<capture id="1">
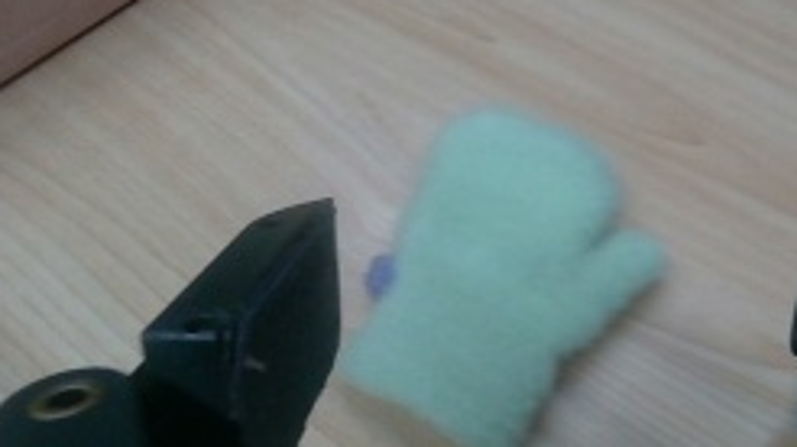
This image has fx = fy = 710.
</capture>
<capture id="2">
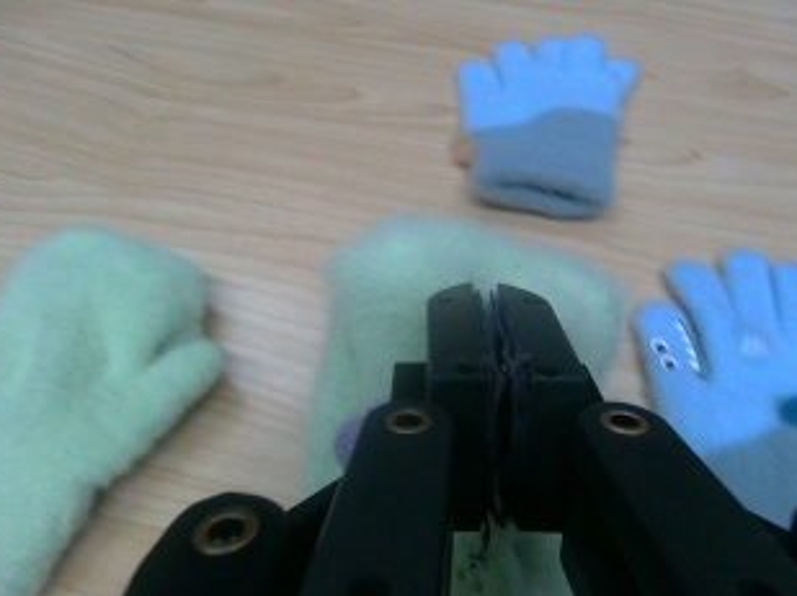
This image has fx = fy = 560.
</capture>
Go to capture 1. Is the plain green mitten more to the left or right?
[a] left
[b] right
b

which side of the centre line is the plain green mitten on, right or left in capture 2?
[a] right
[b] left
b

